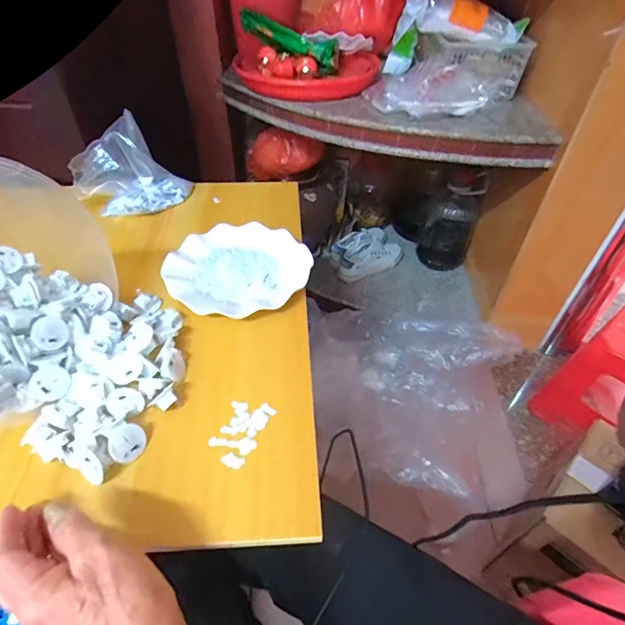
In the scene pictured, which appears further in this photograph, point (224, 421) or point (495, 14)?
point (495, 14)

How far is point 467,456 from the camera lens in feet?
2.740

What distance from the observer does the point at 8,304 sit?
1.354ft

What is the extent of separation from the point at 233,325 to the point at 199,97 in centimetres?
92.2

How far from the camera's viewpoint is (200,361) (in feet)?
1.467

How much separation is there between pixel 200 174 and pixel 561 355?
4.007 feet

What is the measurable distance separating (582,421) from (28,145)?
1.240m

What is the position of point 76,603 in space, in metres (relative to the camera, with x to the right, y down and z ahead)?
(-0.138, 0.170, 0.235)

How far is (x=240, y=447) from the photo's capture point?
0.374 metres

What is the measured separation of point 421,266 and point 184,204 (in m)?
0.906

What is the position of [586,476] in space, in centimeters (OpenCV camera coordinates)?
(43.1, 25.7, 63.4)

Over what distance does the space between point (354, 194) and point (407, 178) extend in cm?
21.6

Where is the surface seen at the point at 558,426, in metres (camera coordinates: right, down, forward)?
(0.601, 0.277, 0.985)

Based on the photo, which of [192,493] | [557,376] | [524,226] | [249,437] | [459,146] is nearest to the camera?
[192,493]

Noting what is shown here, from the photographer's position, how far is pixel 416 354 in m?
0.922

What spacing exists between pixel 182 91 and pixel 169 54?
0.299 feet

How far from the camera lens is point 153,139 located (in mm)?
1189

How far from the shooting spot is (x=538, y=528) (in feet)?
1.946

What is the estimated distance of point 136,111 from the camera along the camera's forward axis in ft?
3.712

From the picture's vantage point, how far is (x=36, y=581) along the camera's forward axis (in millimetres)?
242

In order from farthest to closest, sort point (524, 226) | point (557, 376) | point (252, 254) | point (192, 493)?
point (524, 226)
point (557, 376)
point (252, 254)
point (192, 493)

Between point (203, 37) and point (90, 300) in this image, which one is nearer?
point (90, 300)
